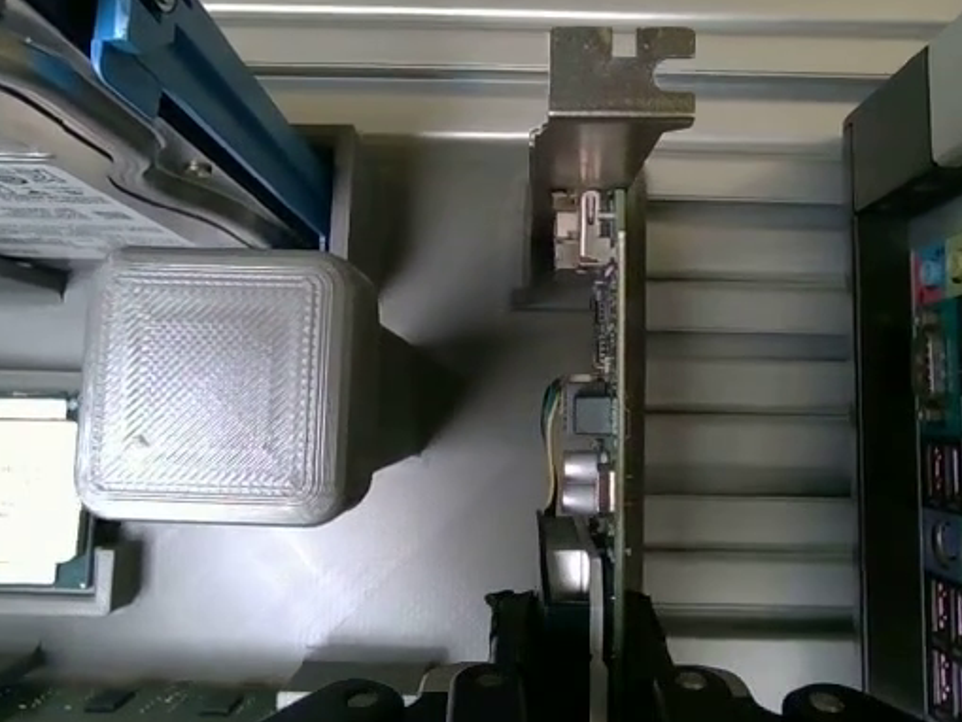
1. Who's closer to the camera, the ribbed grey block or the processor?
The ribbed grey block
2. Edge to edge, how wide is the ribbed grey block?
Roughly 3.0 cm
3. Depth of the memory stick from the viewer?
Roughly 19.2 cm
